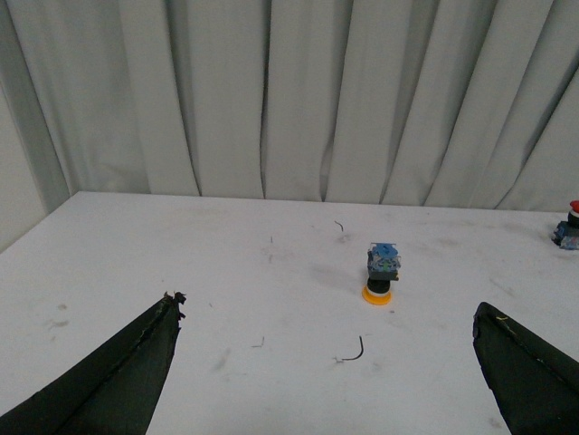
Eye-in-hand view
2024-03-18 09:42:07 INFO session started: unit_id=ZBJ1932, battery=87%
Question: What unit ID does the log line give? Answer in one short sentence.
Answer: The unit ID in the log line is ZBJ1932.

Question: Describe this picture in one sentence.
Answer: Two dark gripper fingers reach over a white, scuffed surface with pale curtains behind it, where a small blue and black object with an orange base stands and a similar one with a red end is partly visible at the right edge.

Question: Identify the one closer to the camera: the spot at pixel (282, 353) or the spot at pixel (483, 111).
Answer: the spot at pixel (282, 353)

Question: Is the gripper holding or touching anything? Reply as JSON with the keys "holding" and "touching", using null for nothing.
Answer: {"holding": null, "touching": null}

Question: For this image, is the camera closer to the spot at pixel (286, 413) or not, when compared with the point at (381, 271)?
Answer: yes

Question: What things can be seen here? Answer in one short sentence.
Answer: I can see two dark gripper fingers, a white surface with dark marks, pale curtains, and two small blue and black objects, one with an orange base and one with a red end.

